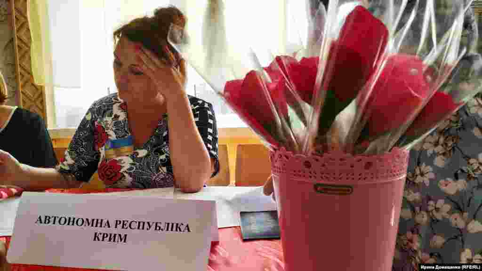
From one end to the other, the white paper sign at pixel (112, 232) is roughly 29.1 cm.
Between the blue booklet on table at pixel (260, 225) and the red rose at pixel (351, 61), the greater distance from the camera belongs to the blue booklet on table.
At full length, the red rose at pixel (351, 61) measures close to 13.6 cm.
